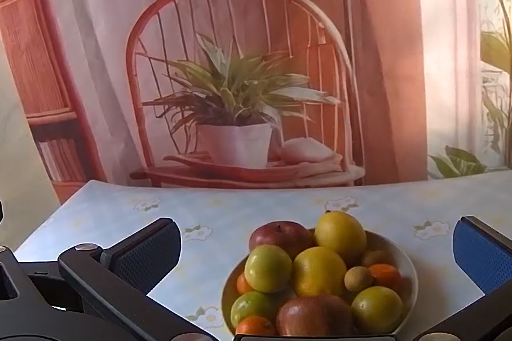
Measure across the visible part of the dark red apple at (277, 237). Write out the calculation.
True span ~ 6.7 cm
Edge pixels: (251, 234), (313, 243)
Span in the image = sqrt((313 - 251)**2 + (243 - 234)**2) = 63 px
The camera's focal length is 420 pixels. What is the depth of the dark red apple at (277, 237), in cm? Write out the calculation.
Depth = focal length * true span / span in the image = 420 * 6.7 / 63 = 44.7 cm
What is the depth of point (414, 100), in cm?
67.1
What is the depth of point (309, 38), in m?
0.641
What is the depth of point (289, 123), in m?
0.704
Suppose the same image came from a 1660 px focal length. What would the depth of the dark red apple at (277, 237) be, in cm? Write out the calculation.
Depth = focal length * true span / span in the image = 1660 * 6.7 / 63 = 176.5 cm
